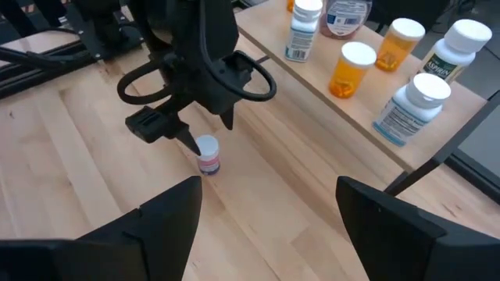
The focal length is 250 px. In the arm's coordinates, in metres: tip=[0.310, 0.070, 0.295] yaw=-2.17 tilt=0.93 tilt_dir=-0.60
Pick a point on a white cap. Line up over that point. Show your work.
White cap: at (467, 36)
Where the gripper would land: (252, 270)
Error right in the image ≈ 0.257 m
Error up in the image ≈ 0.232 m
Image right, in the arm's axes = (cos(yaw), sin(yaw)) = (cos(-2.17), sin(-2.17)) = (-0.564, -0.826)
Image up, in the arm's axes = (-sin(yaw), cos(yaw)) = (0.826, -0.564)
Move = error right × image right + error up × image up = 0.257 × (-0.564, -0.826) + 0.232 × (0.826, -0.564) = (0.047, -0.343) m
Target = tip + move = (0.310, 0.070) + (0.047, -0.343) = (0.357, -0.273) m
Distance to move = √(0.047² + (-0.343)²) = 0.346 m
Already lined up (within 0.02 m)? 0.346 ≥ 0.02, so no
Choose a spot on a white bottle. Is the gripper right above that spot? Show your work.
White bottle: at (414, 106)
Where the gripper would land: (252, 270)
Error right in the image ≈ 0.175 m
Error up in the image ≈ 0.143 m
Image right, in the arm's axes = (cos(yaw), sin(yaw)) = (cos(-2.17), sin(-2.17)) = (-0.564, -0.826)
Image up, in the arm's axes = (-sin(yaw), cos(yaw)) = (0.826, -0.564)
Move = error right × image right + error up × image up = 0.175 × (-0.564, -0.826) + 0.143 × (0.826, -0.564) = (0.019, -0.225) m
Target = tip + move = (0.310, 0.070) + (0.019, -0.225) = (0.329, -0.155) m
Distance to move = √(0.019² + (-0.225)²) = 0.226 m
Lined up (within 0.02 m)? 0.226 ≥ 0.02, so no
